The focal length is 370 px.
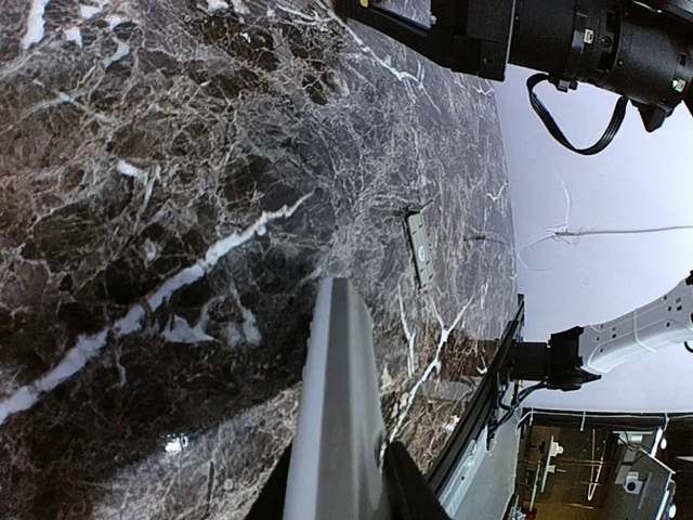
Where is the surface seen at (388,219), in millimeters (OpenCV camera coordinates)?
(32, -26, 231)

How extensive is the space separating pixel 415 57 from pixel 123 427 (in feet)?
1.07

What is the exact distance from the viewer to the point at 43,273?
7.8 centimetres

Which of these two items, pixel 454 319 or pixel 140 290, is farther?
pixel 454 319

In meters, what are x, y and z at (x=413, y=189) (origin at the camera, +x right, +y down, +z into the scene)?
(0.055, -0.053, 0.264)

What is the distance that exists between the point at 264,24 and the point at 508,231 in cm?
54.5

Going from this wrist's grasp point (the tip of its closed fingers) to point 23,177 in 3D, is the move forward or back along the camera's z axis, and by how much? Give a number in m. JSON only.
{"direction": "back", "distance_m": 0.020}

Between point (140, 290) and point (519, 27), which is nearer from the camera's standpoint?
point (140, 290)

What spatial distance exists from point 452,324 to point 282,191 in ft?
0.76

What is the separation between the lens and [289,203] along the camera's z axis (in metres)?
0.16

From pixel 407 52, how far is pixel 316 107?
0.510 feet

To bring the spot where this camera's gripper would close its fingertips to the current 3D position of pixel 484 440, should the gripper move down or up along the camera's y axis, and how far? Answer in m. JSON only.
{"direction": "down", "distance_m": 0.193}

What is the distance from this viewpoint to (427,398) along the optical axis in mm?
278

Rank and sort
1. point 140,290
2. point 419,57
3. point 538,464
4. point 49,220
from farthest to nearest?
point 538,464, point 419,57, point 140,290, point 49,220

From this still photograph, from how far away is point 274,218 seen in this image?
0.15 m

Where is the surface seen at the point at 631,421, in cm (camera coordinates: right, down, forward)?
(63.7, 34.7, 57.5)

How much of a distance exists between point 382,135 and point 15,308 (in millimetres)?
215

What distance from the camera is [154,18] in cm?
10.1

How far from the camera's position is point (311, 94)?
0.565 feet

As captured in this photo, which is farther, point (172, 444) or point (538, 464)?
point (538, 464)

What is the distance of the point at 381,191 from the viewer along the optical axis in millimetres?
225

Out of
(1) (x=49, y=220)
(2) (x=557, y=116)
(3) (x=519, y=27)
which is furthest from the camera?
(2) (x=557, y=116)

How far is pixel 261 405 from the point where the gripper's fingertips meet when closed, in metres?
0.06

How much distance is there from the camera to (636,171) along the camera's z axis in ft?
1.73

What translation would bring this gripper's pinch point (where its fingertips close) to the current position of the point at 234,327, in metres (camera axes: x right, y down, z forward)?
(-0.041, -0.030, 0.040)

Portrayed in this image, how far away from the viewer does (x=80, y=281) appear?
8.7 centimetres

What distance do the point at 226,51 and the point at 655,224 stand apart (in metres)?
0.76
